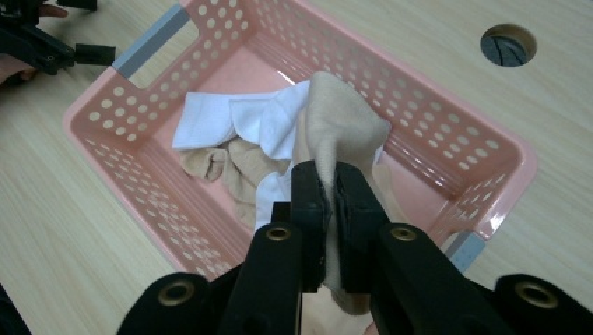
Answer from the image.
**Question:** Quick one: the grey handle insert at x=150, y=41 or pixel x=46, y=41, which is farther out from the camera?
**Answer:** pixel x=46, y=41

